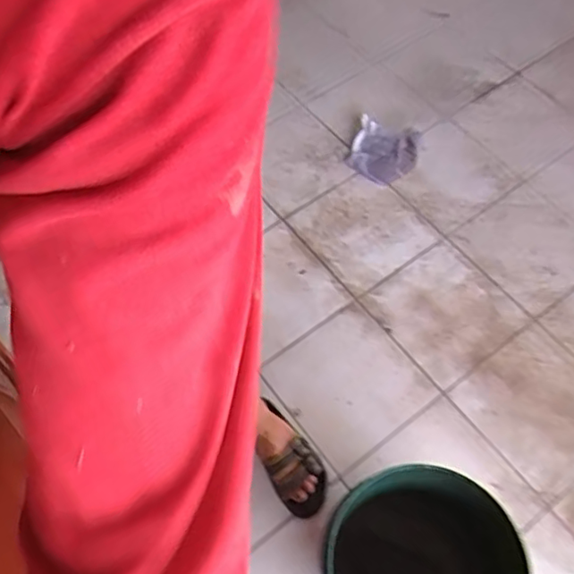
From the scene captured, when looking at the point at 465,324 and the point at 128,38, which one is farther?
the point at 465,324

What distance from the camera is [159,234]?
8.05 inches

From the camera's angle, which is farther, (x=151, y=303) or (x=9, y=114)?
(x=151, y=303)

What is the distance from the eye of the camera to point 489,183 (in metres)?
1.574

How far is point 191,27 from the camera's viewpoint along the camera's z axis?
167mm

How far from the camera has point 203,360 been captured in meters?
0.244

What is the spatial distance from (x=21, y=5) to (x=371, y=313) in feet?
4.167

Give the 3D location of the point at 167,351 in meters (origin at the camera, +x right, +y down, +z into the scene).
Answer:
(-0.048, 0.026, 0.230)

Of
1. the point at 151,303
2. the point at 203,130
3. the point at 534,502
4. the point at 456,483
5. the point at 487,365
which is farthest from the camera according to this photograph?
the point at 487,365

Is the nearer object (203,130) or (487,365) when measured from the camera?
(203,130)

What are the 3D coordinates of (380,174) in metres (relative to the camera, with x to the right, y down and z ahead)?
(0.252, -0.303, 1.560)

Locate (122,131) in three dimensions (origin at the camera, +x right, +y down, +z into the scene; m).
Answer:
(-0.049, -0.047, 0.174)

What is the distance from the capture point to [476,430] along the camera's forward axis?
1.239 meters

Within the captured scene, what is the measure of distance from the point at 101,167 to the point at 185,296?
0.063 meters

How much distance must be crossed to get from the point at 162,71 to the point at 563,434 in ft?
4.266

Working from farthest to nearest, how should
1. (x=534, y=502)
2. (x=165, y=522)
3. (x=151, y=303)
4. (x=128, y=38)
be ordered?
(x=534, y=502), (x=165, y=522), (x=151, y=303), (x=128, y=38)

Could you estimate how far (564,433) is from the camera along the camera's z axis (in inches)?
48.83

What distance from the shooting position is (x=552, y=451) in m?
1.208

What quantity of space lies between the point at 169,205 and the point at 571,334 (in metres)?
1.332

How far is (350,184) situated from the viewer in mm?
1541

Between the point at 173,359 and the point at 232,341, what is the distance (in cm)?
2.9

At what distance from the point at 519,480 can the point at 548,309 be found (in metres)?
0.404

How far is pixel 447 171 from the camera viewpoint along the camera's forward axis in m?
1.554
